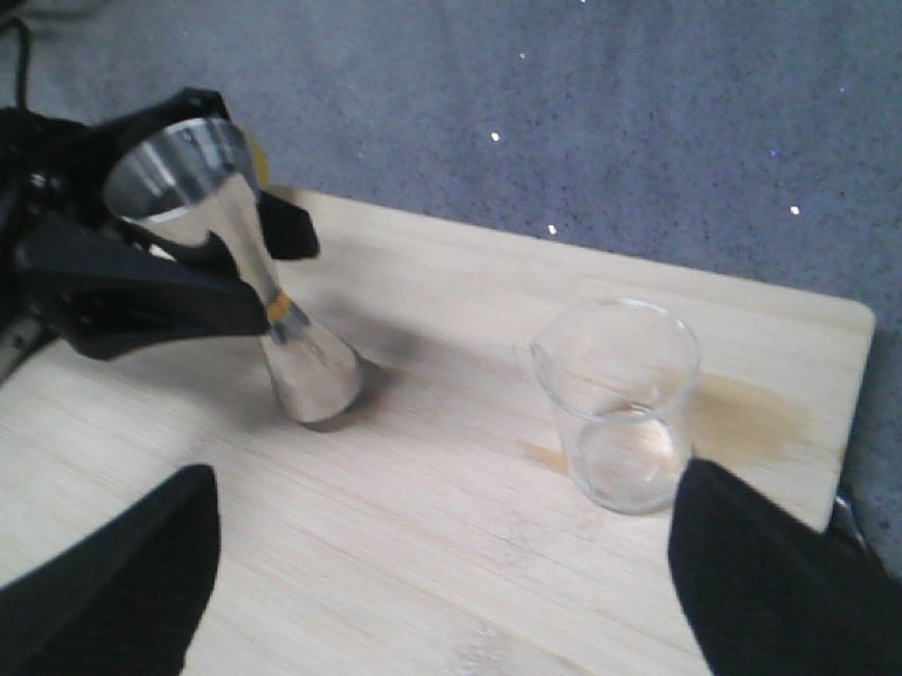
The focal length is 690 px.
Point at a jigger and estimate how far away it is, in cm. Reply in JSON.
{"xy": [183, 186], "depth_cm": 22.9}
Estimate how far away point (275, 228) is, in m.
0.246
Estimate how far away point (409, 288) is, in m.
0.345
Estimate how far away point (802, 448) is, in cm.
24.3
